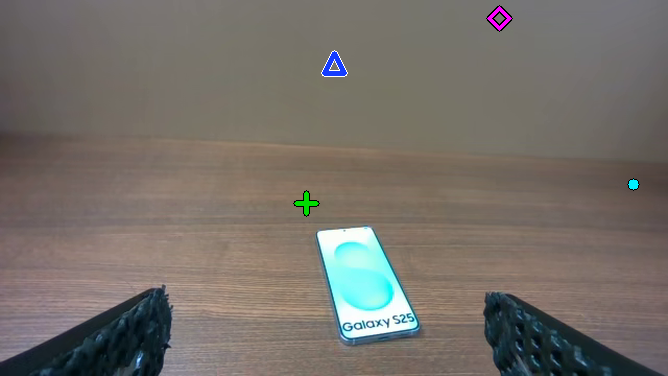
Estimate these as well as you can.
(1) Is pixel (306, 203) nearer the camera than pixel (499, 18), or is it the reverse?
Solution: pixel (306, 203)
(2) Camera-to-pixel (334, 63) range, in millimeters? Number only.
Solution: 545
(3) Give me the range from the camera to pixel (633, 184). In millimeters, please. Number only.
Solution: 571
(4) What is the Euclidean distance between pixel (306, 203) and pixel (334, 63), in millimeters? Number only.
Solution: 244
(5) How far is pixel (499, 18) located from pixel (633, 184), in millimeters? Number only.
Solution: 364
